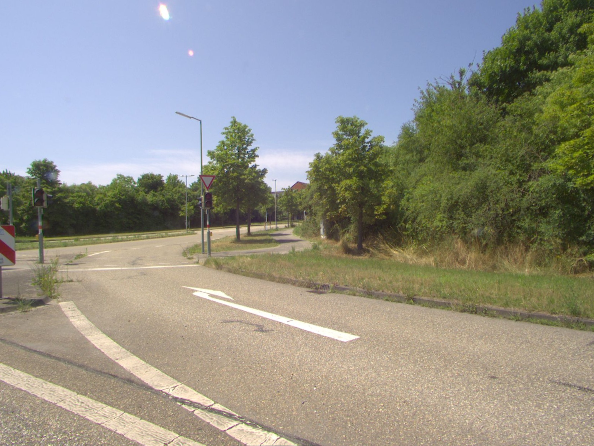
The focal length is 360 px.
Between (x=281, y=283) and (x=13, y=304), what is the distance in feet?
19.6

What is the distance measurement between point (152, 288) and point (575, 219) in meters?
12.9

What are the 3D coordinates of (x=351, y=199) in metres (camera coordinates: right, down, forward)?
(2.52, -1.05, 17.32)

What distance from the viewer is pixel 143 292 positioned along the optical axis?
8.17m

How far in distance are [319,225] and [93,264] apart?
17718 millimetres

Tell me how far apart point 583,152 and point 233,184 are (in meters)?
19.8

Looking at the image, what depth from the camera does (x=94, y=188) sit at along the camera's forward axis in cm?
6139

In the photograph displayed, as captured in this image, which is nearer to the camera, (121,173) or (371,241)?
(371,241)

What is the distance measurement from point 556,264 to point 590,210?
6.01 ft

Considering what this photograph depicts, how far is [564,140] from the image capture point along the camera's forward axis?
12.7m

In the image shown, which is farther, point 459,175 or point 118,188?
point 118,188

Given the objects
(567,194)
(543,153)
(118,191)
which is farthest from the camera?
(118,191)

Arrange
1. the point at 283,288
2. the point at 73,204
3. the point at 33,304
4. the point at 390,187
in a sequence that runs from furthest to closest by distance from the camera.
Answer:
the point at 73,204, the point at 390,187, the point at 283,288, the point at 33,304

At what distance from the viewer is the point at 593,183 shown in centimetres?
1006

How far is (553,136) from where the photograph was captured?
507 inches

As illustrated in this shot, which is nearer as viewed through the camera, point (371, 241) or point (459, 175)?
point (459, 175)

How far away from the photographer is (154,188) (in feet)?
251

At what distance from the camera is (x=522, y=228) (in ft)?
40.9

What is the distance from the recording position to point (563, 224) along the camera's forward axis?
38.6 ft

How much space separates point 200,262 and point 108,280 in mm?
4991

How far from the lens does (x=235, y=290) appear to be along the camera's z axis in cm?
866

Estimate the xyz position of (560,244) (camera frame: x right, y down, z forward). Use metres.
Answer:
(8.22, 0.65, 11.86)

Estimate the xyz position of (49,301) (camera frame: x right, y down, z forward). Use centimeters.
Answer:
(-496, 150, 703)
